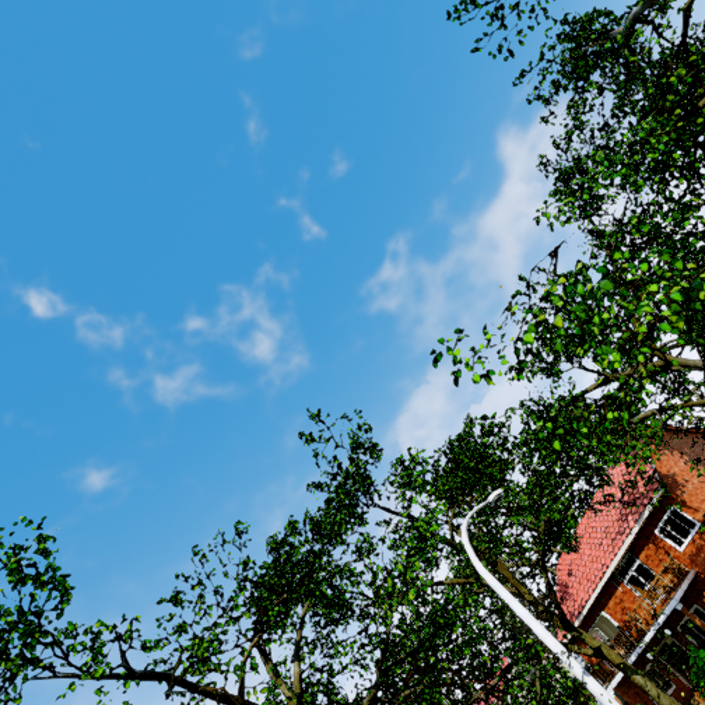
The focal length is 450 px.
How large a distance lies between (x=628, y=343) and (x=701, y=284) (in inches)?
84.5

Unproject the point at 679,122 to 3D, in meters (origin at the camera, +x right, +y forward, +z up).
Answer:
(6.38, 7.91, 4.48)

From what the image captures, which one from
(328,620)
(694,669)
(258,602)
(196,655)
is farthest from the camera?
(694,669)

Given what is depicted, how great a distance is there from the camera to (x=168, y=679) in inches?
467

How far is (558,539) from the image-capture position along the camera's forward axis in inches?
772

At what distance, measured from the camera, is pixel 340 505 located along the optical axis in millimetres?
14756

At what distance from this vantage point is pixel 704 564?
21.4 meters

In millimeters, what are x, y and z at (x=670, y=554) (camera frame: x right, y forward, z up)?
(16718, 22574, -10502)

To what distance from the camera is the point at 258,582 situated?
14968mm

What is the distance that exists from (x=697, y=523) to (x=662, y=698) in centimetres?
923

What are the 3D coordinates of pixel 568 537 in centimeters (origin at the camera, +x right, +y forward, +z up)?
(995, 2007, -838)

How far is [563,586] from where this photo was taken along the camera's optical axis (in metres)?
30.6

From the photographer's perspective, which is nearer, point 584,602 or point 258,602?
point 258,602

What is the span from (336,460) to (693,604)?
21508 millimetres

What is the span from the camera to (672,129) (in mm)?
7302

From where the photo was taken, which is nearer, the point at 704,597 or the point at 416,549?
the point at 416,549

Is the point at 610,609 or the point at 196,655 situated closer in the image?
the point at 196,655

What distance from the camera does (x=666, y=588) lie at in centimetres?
2075

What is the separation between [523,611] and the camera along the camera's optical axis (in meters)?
9.26

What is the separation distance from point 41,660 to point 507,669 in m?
16.8

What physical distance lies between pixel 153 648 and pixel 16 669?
2.24m

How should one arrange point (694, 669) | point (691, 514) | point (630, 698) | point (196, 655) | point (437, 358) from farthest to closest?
1. point (630, 698)
2. point (691, 514)
3. point (694, 669)
4. point (196, 655)
5. point (437, 358)

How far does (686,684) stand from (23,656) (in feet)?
97.7
